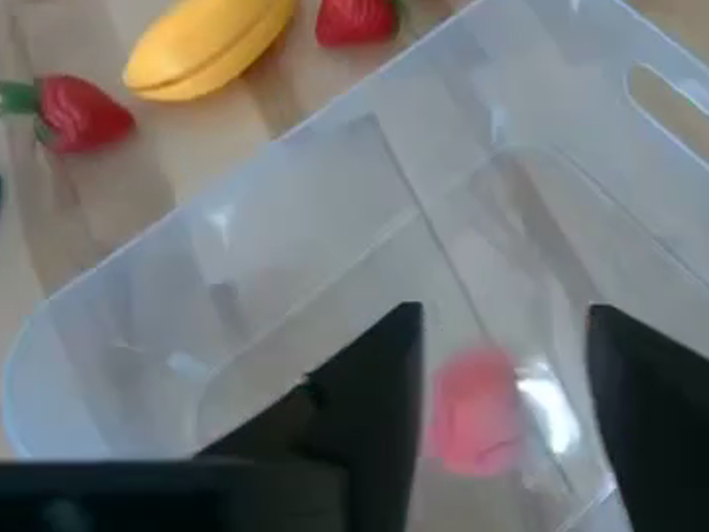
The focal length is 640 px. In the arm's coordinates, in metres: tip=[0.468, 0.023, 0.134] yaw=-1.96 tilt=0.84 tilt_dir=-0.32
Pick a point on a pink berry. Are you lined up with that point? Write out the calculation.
Pink berry: pixel (473, 410)
Going straight down, the gripper lands at: (508, 442)
Offset right in the image ≈ -0.011 m
Offset up in the image ≈ 0.011 m
Image right, in the arm's axes = (cos(yaw), sin(yaw)) = (cos(-1.96), sin(-1.96)) = (-0.379, -0.925)
Image up, in the arm's axes = (-sin(yaw), cos(yaw)) = (0.925, -0.379)
Move = offset right × image right + offset up × image up = -0.011 × (-0.379, -0.925) + 0.011 × (0.925, -0.379) = (0.014, 0.006) m
New position = tip + move = (0.468, 0.023) + (0.014, 0.006) = (0.482, 0.029) m
Distance to move = √(0.014² + 0.006²) = 0.015 m
Lined up (within 0.02 m)? 0.015 < 0.02, so yes
